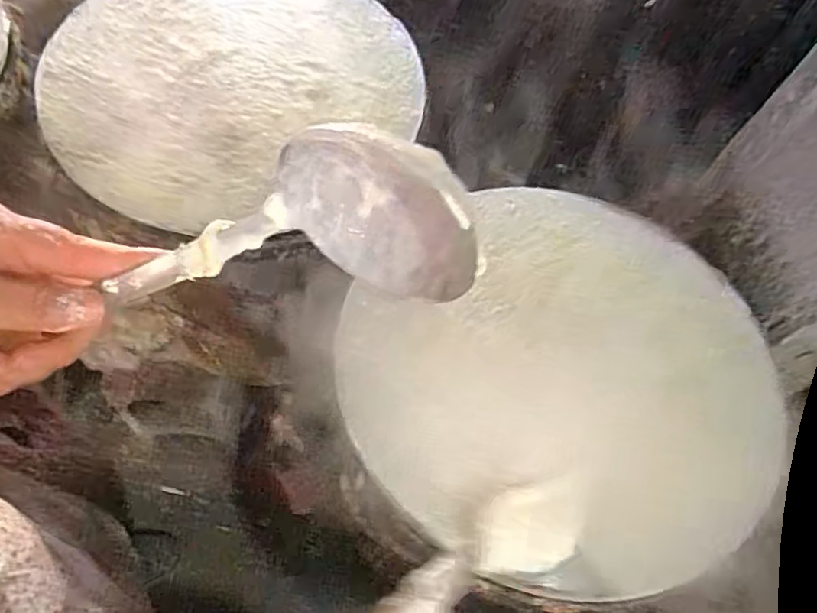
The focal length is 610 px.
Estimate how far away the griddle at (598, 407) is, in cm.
52.9
